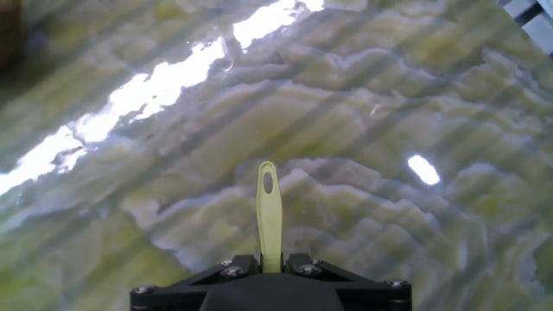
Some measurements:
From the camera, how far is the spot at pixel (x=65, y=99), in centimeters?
31.1 centimeters
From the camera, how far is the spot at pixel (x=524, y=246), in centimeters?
28.5 centimeters
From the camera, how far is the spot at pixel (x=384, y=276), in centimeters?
28.2 centimeters
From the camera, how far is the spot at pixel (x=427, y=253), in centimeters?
28.4 centimeters
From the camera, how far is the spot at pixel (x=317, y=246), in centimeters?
28.7 centimeters
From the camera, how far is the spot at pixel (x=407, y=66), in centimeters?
31.3 centimeters
